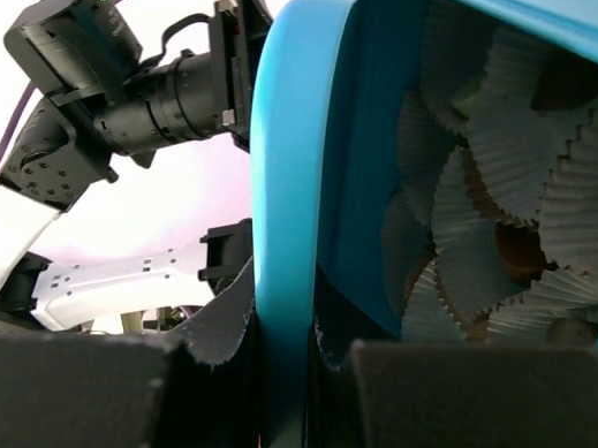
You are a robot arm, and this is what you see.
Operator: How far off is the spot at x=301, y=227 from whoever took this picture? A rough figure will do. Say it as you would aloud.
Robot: eighty-five millimetres
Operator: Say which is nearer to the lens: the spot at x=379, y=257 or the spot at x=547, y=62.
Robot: the spot at x=547, y=62
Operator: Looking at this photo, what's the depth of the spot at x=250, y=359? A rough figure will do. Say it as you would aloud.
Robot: eighty-three millimetres
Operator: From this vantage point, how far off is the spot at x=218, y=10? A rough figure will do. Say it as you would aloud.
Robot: two hundred seventy-seven millimetres
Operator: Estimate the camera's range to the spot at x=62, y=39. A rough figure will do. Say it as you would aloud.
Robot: two hundred fifty-six millimetres
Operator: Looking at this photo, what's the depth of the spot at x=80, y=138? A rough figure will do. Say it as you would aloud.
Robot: three hundred nine millimetres
